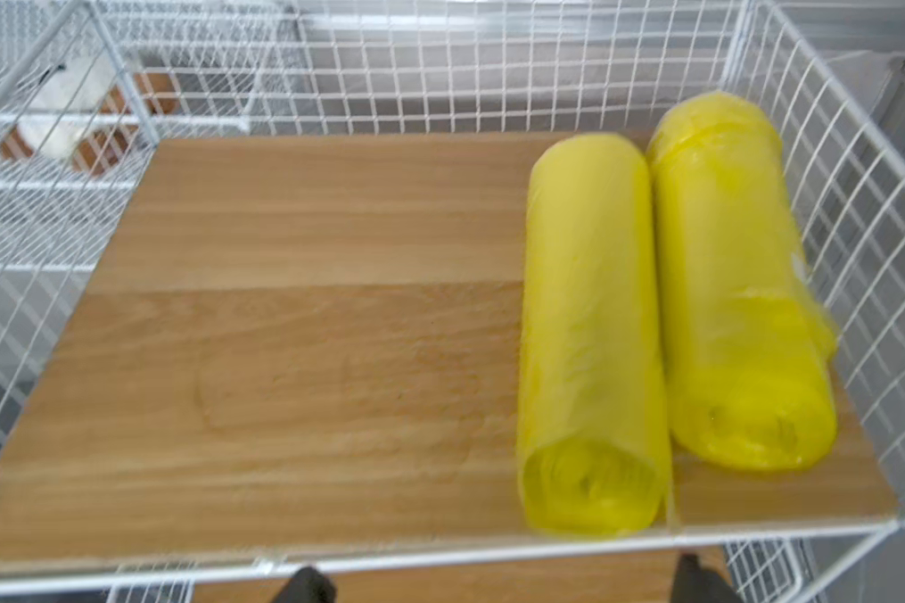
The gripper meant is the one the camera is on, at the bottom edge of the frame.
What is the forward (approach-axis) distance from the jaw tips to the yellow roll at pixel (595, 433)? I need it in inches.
2.1 inches.
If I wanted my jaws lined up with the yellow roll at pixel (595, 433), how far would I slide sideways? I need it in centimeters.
2.0 centimeters right.
